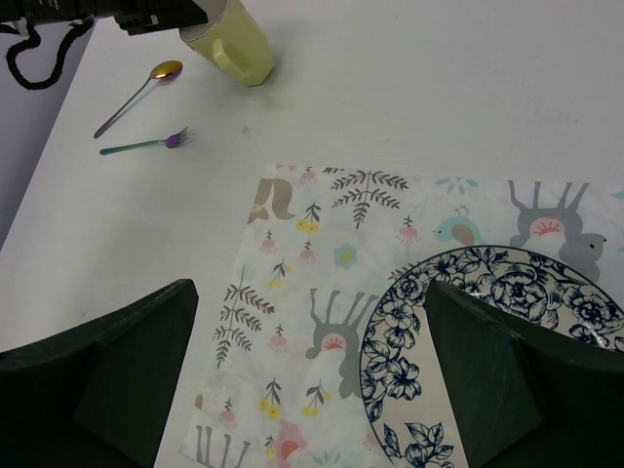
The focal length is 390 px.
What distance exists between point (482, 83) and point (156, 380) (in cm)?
42.3

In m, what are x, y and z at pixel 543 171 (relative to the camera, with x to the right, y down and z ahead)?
(0.217, -0.057, 0.352)

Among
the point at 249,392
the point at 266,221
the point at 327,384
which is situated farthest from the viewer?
the point at 266,221

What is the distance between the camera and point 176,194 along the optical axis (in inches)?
21.50

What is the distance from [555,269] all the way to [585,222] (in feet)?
0.182

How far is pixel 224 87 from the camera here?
574 mm

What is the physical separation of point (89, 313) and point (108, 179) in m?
0.216

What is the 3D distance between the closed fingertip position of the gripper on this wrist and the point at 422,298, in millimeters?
237

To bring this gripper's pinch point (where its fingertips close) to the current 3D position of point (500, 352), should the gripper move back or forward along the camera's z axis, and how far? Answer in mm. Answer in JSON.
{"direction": "back", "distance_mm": 61}

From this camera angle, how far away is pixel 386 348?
0.355 meters

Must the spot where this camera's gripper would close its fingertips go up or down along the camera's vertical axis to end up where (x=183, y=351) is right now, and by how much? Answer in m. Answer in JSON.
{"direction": "down", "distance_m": 0.022}

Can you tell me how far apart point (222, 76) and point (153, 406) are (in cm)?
55.9

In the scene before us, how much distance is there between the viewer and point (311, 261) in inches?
16.64

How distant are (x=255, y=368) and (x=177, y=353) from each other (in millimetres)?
302

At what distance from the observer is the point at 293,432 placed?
1.231 ft

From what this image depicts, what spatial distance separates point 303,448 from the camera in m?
0.367

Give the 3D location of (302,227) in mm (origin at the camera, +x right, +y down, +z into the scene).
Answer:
(-7, -6, 442)

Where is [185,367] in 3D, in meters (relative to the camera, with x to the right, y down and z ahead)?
(-0.146, 0.159, 0.453)

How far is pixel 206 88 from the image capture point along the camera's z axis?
0.591 metres

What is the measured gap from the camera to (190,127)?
578 mm

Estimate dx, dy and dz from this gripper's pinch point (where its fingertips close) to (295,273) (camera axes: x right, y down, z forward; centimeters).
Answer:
(-1.4, 2.5, 27.8)

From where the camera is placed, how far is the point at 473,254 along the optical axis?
339 mm

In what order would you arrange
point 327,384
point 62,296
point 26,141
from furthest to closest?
point 26,141, point 62,296, point 327,384

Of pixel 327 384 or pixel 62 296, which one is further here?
pixel 62 296

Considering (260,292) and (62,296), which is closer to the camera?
(260,292)

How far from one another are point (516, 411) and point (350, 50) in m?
0.495

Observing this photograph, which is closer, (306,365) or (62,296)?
(306,365)
